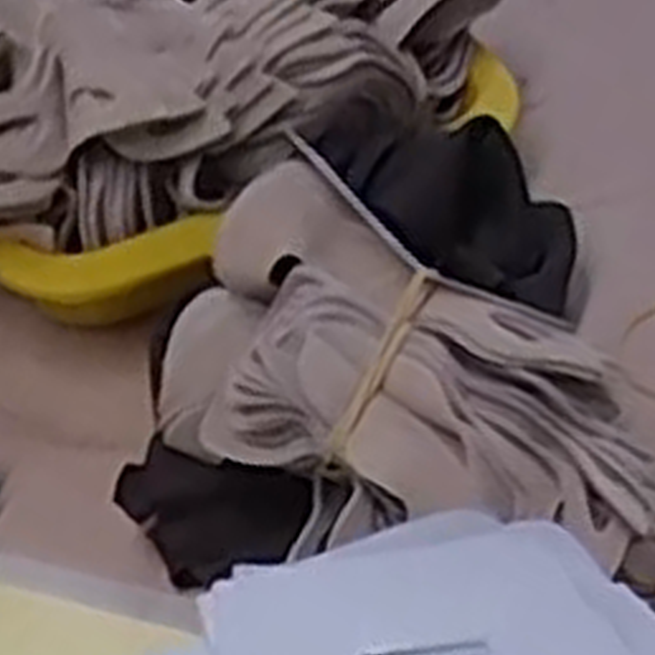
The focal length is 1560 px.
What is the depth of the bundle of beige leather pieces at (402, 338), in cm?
44.3
